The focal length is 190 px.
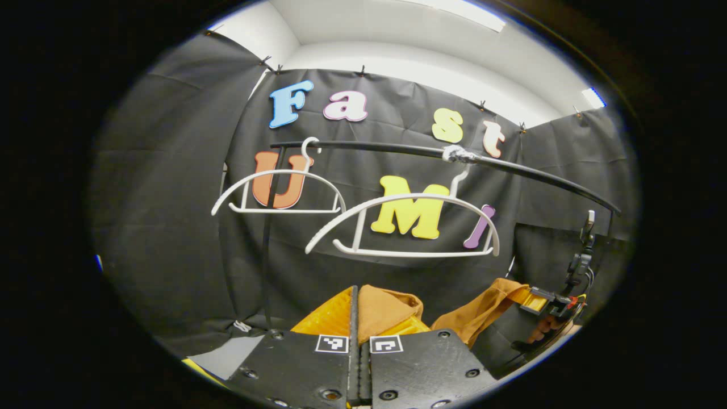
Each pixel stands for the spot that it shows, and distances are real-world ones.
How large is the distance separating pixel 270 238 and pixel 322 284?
350mm

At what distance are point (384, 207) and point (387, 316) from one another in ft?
2.304

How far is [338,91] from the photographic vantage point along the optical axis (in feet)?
2.602

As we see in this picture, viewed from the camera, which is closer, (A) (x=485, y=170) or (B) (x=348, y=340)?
(B) (x=348, y=340)

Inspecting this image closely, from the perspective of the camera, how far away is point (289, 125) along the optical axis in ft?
2.607

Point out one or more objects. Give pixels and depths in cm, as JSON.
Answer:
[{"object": "brown garment", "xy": [392, 309], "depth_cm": 9.4}, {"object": "rail", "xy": [397, 149], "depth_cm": 27.7}]

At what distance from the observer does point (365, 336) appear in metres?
0.069

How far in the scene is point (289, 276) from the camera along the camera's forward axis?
30.38 inches

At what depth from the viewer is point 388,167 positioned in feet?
2.552

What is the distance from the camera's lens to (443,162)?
75.5cm

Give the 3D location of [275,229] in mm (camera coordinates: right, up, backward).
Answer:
(-397, -114, -751)

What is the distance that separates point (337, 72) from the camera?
78.0 cm

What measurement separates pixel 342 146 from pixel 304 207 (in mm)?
521

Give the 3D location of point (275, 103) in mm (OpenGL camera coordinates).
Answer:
(-501, 671, -783)

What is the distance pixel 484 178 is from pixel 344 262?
0.819m

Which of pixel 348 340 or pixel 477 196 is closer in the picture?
pixel 348 340

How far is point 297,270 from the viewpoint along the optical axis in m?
0.769
